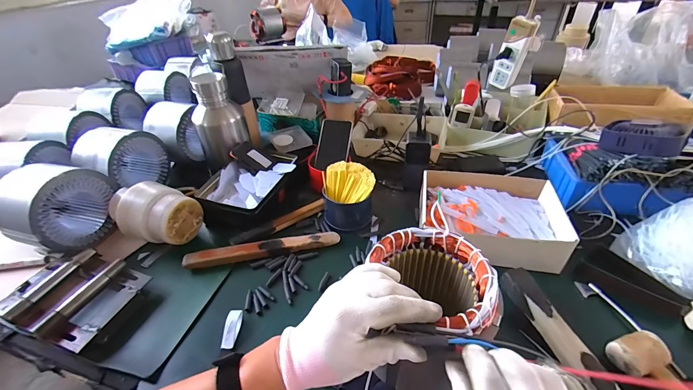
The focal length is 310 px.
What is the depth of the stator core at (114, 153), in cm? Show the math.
Endpoints: (71, 150), (170, 164)
Real span ~ 22.7 cm
Span in the image = sqrt((170 - 71)**2 + (164 - 150)**2) = 100 px
Distance from the camera = focal length * real span / span in the image = 310 * 22.7 / 100 = 70.4 cm
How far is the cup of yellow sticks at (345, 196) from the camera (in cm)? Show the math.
Endpoints: (345, 160), (345, 232)
Real span ~ 14.5 cm
Span in the image = 232 - 160 = 72 px
Distance from the camera = focal length * real span / span in the image = 310 * 14.5 / 72 = 62.4 cm
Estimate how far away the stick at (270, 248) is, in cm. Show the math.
Endpoints: (181, 263), (339, 236)
Real span ~ 29.8 cm
Span in the image = sqrt((339 - 181)**2 + (263 - 236)**2) = 160 px
Distance from the camera = focal length * real span / span in the image = 310 * 29.8 / 160 = 57.7 cm
